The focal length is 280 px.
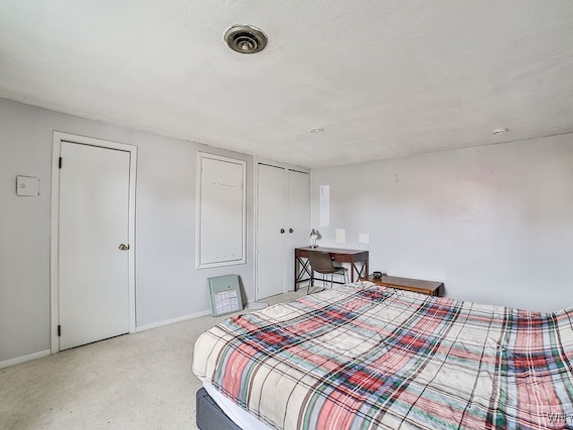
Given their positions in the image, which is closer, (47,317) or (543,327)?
(543,327)

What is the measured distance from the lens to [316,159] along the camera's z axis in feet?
14.3

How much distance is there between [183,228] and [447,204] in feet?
11.0

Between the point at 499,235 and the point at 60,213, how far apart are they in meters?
4.62

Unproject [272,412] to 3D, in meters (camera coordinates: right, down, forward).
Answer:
(-0.06, 0.80, 1.14)

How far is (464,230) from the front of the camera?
354cm

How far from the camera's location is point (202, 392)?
1577mm

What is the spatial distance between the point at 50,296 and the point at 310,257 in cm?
312

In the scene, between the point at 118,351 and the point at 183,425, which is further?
the point at 118,351

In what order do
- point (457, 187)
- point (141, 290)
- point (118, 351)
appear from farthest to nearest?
point (457, 187) > point (141, 290) > point (118, 351)

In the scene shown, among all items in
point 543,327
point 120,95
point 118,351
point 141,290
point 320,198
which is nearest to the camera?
point 543,327

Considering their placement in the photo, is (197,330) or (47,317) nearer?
(47,317)

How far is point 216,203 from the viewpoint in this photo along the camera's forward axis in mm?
3666

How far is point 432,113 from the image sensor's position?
96.3 inches

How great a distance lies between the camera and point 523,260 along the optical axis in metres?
3.18

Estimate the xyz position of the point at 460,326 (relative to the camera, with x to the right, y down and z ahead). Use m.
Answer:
(1.08, 0.69, 1.76)

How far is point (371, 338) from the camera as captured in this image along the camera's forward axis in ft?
5.15

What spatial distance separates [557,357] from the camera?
4.30 ft

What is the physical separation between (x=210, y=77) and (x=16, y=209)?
2018 mm

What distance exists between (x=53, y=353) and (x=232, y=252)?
2.04 m

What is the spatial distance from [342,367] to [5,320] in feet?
8.98

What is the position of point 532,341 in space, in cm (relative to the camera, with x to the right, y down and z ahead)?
(131, 68, 152)

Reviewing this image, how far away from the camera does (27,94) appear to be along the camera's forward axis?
2159 millimetres
